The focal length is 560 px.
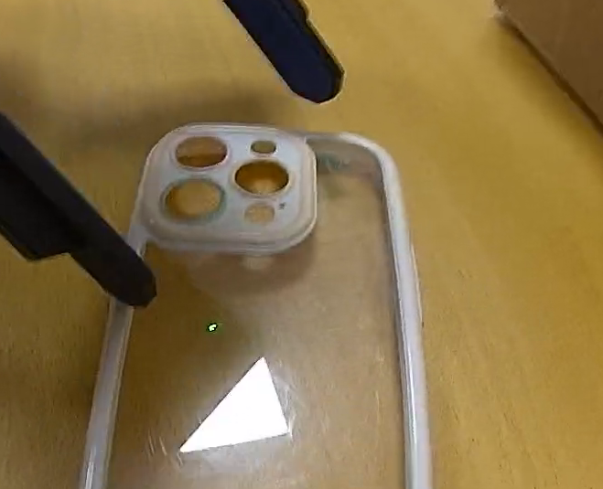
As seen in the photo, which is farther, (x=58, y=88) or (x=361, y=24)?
(x=361, y=24)

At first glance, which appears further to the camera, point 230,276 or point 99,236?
point 230,276

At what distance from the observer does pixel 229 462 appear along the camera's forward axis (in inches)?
4.45

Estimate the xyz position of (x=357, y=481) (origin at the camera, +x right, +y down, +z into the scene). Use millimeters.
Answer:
(13, 50, 113)

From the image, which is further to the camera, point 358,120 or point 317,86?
point 358,120

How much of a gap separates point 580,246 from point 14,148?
159 millimetres

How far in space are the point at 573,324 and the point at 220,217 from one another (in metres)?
0.101

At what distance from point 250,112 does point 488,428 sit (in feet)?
0.406

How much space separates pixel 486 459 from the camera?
117mm

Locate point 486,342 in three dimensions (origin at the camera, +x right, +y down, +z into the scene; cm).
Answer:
(4.8, 2.4, 13.8)

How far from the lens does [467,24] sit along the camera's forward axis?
25.1 centimetres

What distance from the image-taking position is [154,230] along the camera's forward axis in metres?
0.145

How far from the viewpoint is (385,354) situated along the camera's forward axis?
0.135 meters

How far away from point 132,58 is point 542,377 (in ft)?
0.592

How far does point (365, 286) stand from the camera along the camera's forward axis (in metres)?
0.147

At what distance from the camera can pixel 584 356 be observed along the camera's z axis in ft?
0.453

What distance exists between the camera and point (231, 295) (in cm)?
14.1

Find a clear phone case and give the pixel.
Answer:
(256,422)
